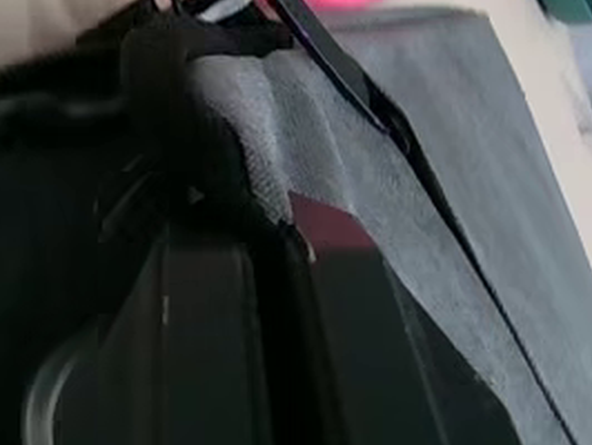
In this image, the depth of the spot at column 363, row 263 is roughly 7.9 cm.
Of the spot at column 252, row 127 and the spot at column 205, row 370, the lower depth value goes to the spot at column 205, row 370.
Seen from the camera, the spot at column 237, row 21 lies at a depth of 16.4 cm.
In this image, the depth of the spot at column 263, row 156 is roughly 8.8 cm.
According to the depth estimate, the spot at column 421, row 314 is 7.9 cm from the camera.
